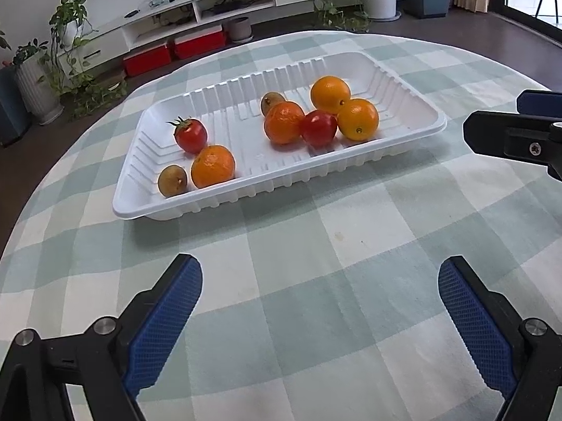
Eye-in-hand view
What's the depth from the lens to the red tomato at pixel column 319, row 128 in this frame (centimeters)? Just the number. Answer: 27.1
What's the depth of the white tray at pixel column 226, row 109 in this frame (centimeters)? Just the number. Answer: 36.6
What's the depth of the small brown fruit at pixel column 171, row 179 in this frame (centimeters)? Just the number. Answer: 24.2
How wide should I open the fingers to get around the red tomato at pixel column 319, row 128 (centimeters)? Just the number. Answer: 3.1
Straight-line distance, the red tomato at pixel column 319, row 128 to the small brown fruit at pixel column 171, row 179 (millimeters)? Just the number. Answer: 130
